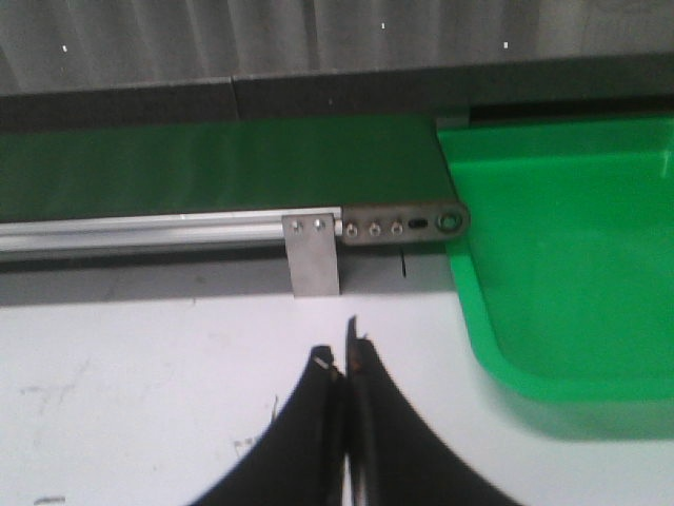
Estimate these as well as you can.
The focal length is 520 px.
(1) Give the along-axis distance from the fingertip plane to the green tray seen at 562,264. Tell me briefly.
Solution: Still 25.2 cm.
(2) How far left/right must the TCP travel to sit in line with the green tray seen at 562,264? Answer in a sentence.
Solution: It's 16.1 cm right.
